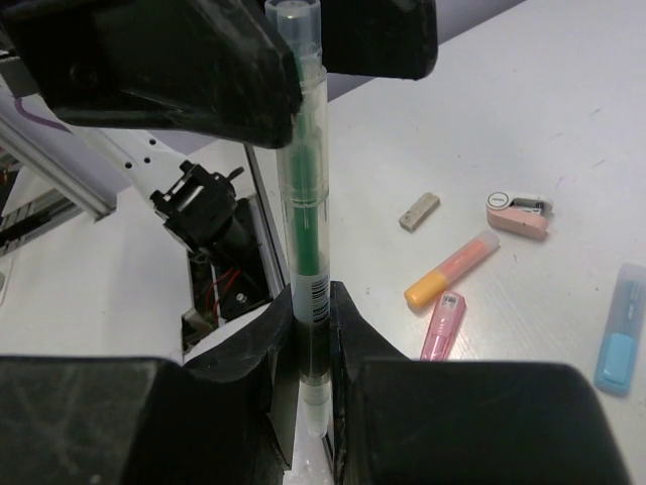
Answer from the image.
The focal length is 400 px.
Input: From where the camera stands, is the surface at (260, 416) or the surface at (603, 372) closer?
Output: surface at (260, 416)
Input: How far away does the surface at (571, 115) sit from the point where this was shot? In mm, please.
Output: 493
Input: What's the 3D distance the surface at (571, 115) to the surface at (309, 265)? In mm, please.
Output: 525
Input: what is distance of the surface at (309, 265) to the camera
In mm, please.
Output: 99
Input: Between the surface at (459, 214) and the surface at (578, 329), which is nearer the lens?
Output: surface at (578, 329)
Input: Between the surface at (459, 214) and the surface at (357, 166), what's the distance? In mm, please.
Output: 177
